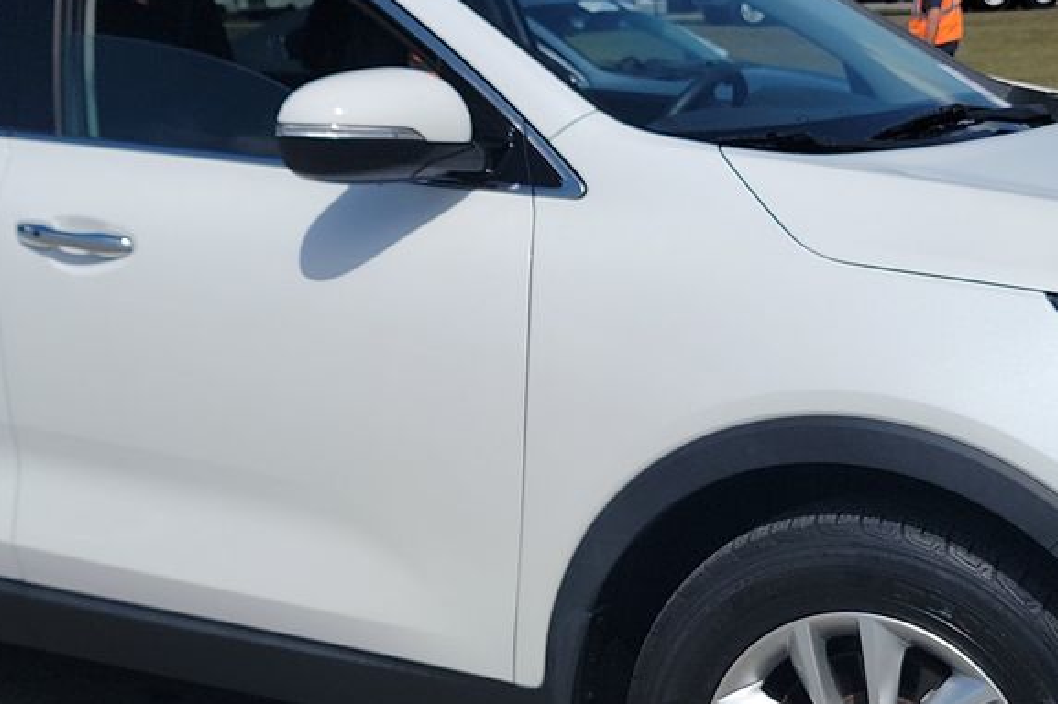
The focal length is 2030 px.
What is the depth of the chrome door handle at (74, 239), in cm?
330.1
